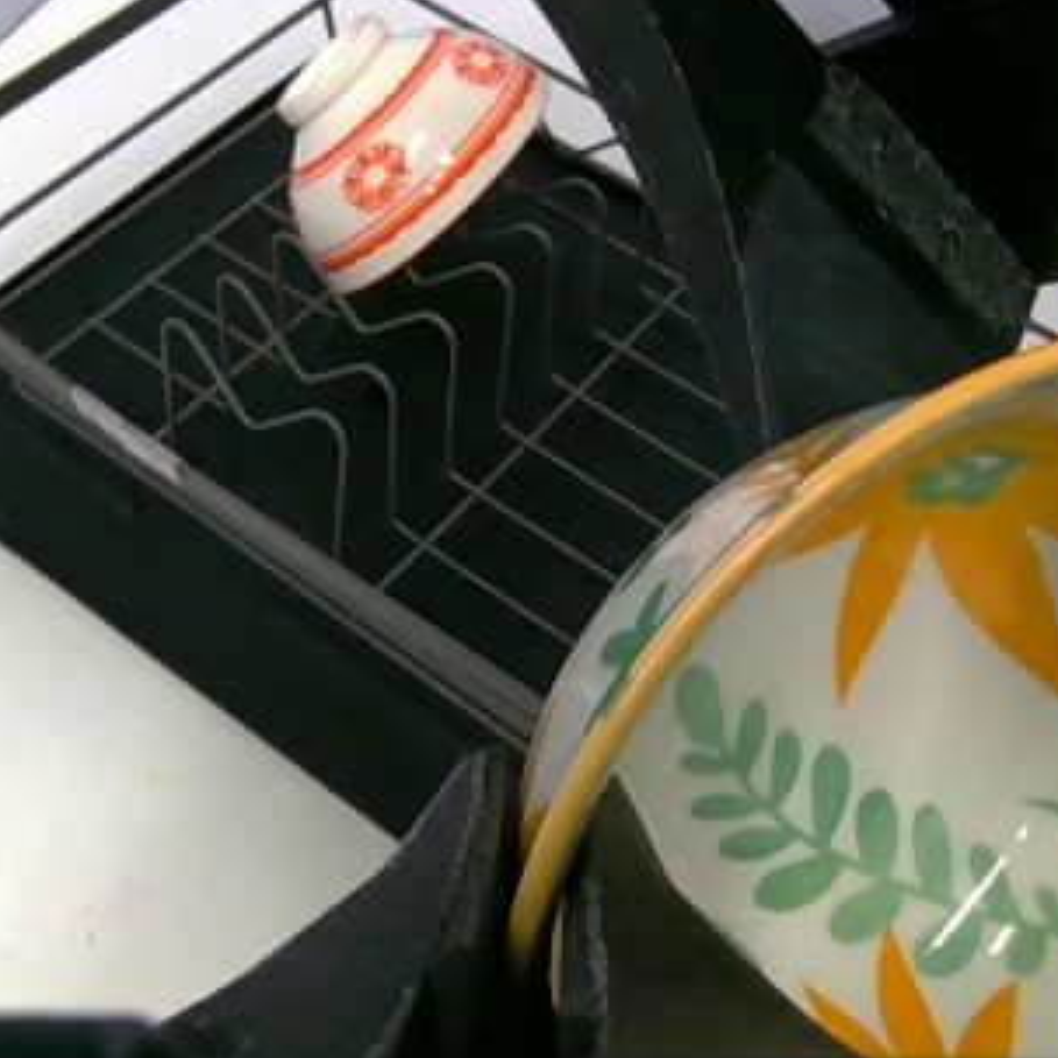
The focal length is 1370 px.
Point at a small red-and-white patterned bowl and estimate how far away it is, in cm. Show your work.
Pixel: (410, 120)
Opposite edges: (297, 227), (485, 40)
Apparent size = √((485 − 297)² + (227 − 40)²) = 265 px
Physical size ≈ 9.4 cm
Depth = focal length × physical size ÷ apparent size = 1370 × 9.4 ÷ 265 = 48.6 cm
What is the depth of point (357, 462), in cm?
50.5
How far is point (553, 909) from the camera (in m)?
0.11
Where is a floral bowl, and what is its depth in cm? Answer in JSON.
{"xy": [944, 703], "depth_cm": 17.9}
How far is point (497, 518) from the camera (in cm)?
49.6
